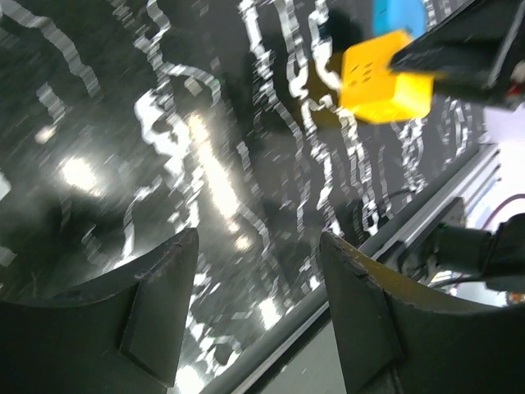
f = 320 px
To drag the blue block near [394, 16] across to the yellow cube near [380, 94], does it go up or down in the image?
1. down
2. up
1. down
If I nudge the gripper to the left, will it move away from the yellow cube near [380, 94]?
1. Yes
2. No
1. Yes
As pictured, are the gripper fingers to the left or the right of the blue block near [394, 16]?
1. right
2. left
2. left
